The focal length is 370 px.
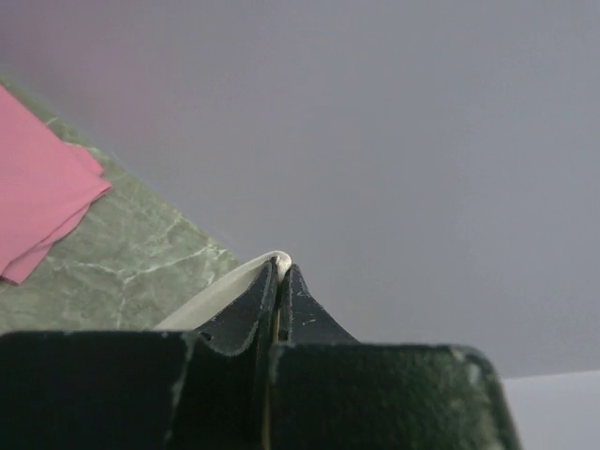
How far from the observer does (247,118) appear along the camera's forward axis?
48.3 centimetres

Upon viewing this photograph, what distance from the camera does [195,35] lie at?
41.6 centimetres

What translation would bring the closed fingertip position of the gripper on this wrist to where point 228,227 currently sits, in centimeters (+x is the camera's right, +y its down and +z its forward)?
(-11.8, -1.8, 49.7)

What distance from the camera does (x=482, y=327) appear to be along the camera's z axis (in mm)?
733

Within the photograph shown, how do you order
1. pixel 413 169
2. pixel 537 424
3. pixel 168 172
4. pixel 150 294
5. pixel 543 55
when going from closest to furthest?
pixel 543 55
pixel 413 169
pixel 150 294
pixel 168 172
pixel 537 424

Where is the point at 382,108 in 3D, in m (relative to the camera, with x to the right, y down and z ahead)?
(0.100, -0.143, 0.441)

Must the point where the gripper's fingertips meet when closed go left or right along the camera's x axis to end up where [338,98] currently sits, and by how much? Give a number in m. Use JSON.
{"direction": "right", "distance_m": 0.054}

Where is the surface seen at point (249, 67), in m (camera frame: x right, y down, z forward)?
(-0.058, -0.189, 0.433)

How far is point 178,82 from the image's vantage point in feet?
1.522

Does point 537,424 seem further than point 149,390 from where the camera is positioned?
Yes

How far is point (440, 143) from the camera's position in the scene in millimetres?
460

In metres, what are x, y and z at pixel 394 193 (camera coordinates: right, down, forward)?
(0.138, -0.049, 0.529)

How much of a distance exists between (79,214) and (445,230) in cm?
52.4

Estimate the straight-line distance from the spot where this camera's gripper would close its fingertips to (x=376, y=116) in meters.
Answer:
0.352

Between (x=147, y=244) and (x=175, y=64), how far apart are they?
26.8cm

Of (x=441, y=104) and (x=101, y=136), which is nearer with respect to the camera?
(x=441, y=104)

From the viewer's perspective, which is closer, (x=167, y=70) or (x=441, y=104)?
(x=441, y=104)

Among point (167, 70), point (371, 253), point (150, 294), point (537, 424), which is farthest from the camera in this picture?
point (537, 424)

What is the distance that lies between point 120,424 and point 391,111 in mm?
457

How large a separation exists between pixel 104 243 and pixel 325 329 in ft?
1.689

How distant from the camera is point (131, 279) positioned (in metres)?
0.525

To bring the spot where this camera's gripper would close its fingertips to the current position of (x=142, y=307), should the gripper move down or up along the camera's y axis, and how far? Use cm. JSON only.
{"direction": "down", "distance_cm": 9.8}

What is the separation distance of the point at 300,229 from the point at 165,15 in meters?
0.355

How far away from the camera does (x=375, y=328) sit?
808 millimetres

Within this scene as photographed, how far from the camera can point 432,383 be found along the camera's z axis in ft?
0.102

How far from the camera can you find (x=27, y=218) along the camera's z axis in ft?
1.389

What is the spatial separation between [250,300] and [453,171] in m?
0.453
